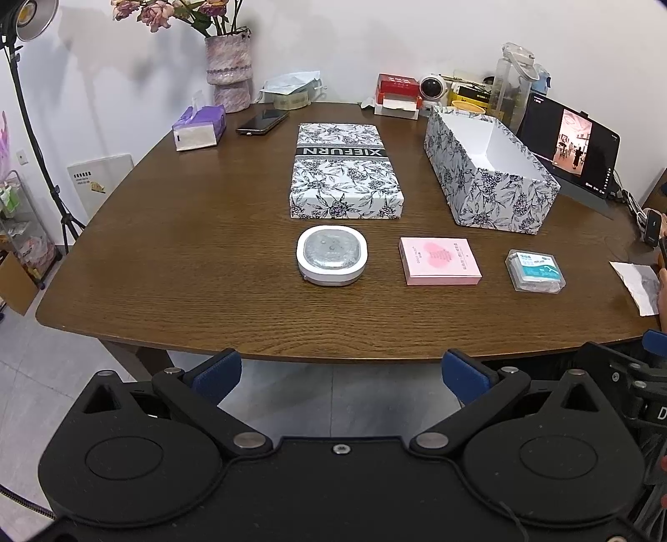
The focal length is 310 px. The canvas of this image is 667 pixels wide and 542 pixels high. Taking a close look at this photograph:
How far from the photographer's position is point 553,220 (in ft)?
1.58

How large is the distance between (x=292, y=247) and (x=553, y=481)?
1.234 feet

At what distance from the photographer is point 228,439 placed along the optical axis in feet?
0.19

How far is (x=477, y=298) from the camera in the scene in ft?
1.16

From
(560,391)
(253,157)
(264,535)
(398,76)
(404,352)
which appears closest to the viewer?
(264,535)

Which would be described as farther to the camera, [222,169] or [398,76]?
[398,76]

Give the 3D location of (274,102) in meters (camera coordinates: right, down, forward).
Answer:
(-0.181, -0.479, 0.754)

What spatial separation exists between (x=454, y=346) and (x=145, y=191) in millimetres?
560

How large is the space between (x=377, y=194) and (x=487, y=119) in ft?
1.22

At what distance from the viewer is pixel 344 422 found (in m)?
0.91

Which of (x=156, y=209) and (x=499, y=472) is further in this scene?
(x=156, y=209)

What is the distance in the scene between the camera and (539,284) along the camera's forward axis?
1.145 ft

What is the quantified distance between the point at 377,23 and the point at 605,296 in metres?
0.83

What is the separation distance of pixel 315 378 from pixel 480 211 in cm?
80.3

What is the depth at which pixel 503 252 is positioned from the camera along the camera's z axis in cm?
40.8

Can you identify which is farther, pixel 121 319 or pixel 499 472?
pixel 121 319

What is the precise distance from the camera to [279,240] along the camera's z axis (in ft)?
1.32

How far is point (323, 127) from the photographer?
571 mm

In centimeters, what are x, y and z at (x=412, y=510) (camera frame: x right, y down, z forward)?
(1.2, 4.0, 4.0)

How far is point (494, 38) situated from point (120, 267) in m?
1.05

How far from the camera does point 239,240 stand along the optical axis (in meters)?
0.40

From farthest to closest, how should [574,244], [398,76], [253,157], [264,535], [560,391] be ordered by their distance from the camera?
[398,76], [253,157], [574,244], [560,391], [264,535]

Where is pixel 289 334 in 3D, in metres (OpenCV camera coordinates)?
(-0.051, 0.060, 0.311)
